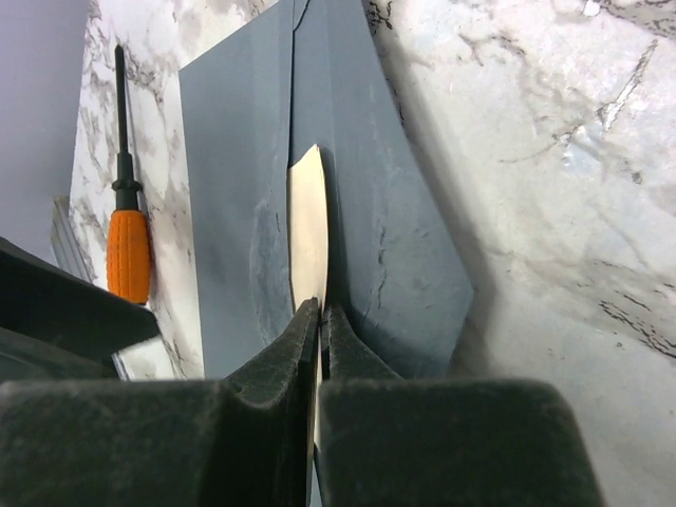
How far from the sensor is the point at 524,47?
9.9 cm

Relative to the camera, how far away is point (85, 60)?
1.208 feet

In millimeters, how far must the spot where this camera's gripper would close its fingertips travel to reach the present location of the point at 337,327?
34

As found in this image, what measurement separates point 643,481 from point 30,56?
1.724ft

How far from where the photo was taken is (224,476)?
0.120 ft

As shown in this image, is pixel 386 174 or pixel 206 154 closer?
pixel 386 174

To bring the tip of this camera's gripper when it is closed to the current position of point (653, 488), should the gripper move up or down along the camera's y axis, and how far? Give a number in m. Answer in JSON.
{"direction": "down", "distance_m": 0.030}

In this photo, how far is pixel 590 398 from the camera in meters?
0.10

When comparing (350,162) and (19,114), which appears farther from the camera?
(19,114)

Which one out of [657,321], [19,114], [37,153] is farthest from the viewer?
[37,153]

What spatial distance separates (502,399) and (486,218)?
0.08 meters

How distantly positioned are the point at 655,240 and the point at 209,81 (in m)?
0.20

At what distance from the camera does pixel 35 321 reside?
167 millimetres

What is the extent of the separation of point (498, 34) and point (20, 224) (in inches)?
22.77

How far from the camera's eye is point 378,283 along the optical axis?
5.33 inches

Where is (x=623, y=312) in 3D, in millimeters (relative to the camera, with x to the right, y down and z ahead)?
(61, 12, 89)

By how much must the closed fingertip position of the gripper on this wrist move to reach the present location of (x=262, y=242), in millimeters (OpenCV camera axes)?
(-29, -26, 34)

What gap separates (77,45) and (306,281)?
408 mm

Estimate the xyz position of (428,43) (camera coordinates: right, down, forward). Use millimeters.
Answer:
(25, -61, 118)

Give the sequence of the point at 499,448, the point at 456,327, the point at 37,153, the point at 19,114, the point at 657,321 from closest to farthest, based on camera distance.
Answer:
the point at 499,448 < the point at 657,321 < the point at 456,327 < the point at 19,114 < the point at 37,153

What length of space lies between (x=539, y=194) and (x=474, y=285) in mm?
29

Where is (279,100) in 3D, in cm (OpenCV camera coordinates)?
(-2.5, -6.3, 16.8)

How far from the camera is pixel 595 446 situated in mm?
95

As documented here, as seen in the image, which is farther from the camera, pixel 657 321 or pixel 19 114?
pixel 19 114

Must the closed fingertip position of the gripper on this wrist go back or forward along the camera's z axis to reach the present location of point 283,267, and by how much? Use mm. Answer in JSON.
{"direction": "forward", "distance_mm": 24}

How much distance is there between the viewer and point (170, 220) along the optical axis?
0.843 ft

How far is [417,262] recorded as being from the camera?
0.408ft
